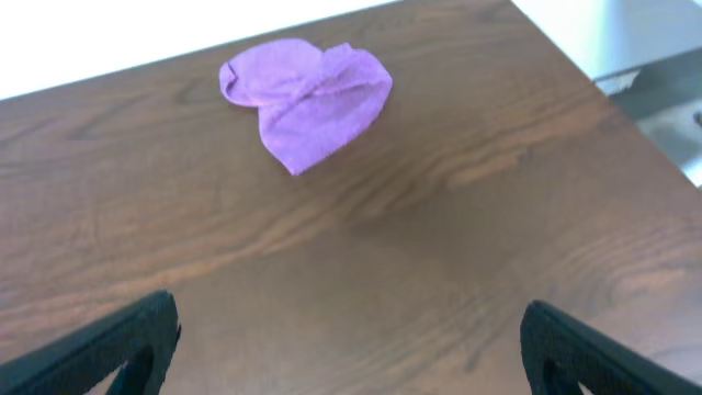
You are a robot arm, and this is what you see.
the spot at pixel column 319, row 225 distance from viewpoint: 40 cm.
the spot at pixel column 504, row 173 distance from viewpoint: 43 cm.
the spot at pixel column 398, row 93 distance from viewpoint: 49 cm.
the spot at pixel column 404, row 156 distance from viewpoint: 44 cm.
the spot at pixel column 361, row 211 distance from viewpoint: 41 cm.
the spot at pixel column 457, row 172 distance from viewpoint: 43 cm.
